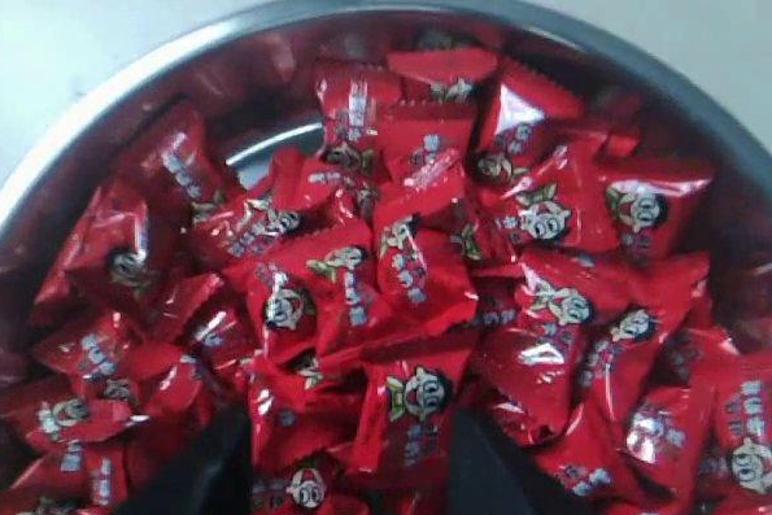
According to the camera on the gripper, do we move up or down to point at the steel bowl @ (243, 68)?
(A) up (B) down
(A)
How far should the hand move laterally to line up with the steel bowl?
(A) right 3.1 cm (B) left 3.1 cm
(B)
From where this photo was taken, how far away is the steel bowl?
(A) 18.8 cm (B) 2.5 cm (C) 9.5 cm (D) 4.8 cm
(A)
